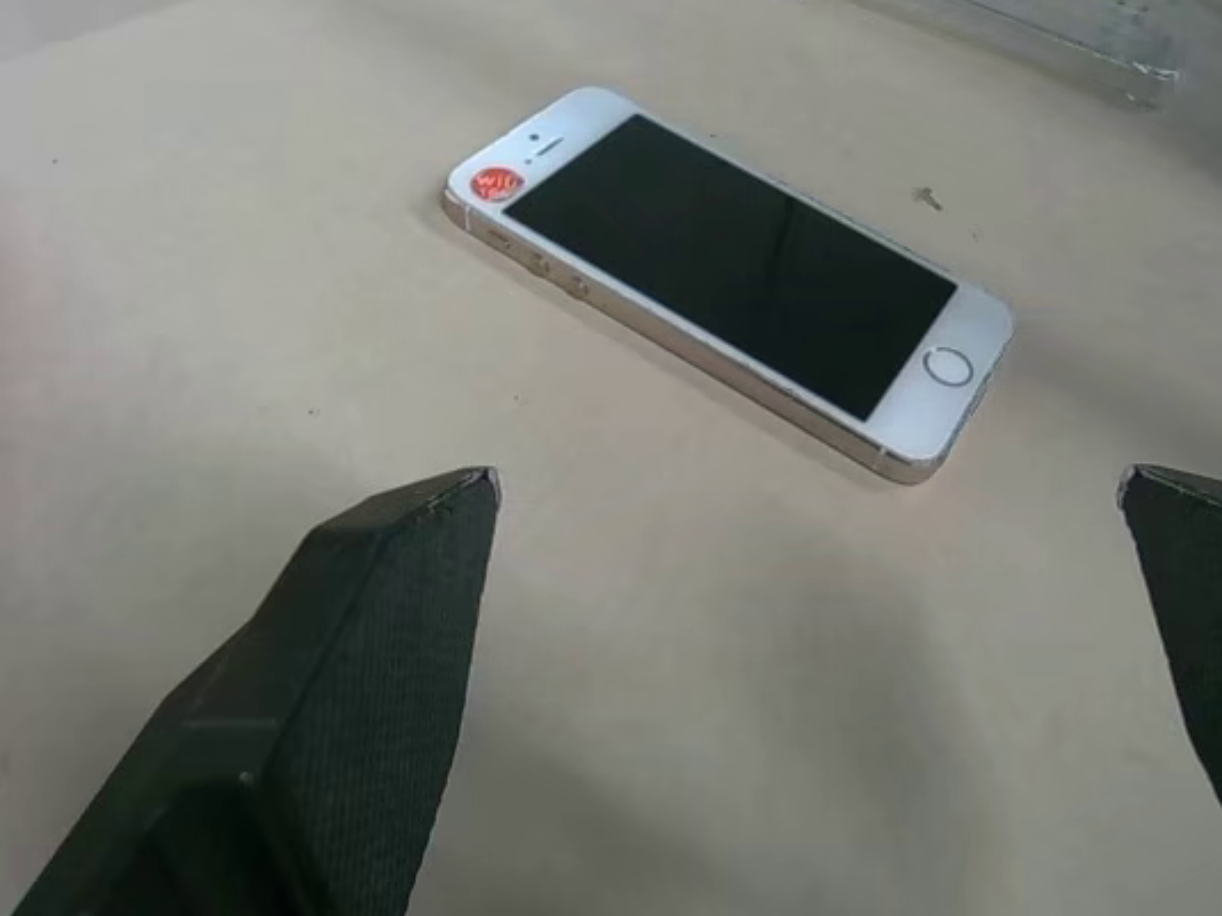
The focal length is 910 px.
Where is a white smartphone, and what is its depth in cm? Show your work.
Position in the image: (725, 266)
Edge pixels: (505, 135), (974, 406)
Apparent span = sqrt((974 - 505)^2 + (406 - 135)^2) = 542 px
Physical span ≈ 11.7 cm
Distance from the camera = focal length * physical span / apparent span = 910 * 11.7 / 542 = 19.6 cm
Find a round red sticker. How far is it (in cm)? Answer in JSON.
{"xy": [496, 181], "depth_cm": 18.9}
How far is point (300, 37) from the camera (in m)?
0.213
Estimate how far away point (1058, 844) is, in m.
0.123
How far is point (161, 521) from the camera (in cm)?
13.3
